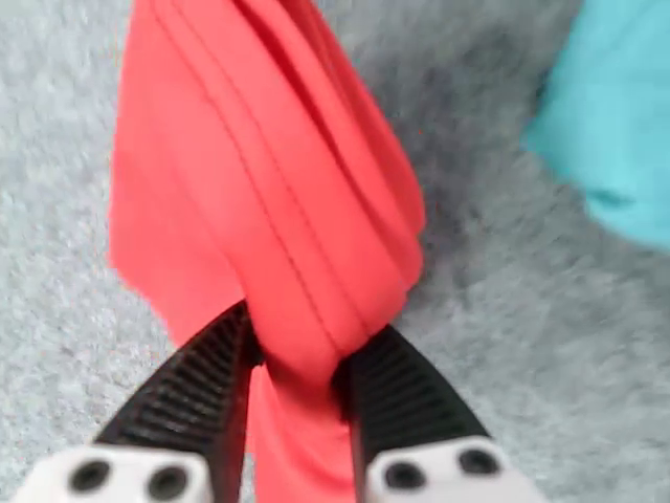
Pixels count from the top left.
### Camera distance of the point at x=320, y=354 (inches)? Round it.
About 4 in from the camera.

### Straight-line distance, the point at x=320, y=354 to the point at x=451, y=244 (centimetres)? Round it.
About 11 cm.

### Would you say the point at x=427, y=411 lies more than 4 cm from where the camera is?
Yes.

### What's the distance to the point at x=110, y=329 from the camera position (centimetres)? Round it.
Somewhere near 25 cm.

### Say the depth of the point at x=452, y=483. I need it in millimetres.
Roughly 73 mm.

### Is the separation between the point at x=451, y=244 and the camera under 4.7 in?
No.

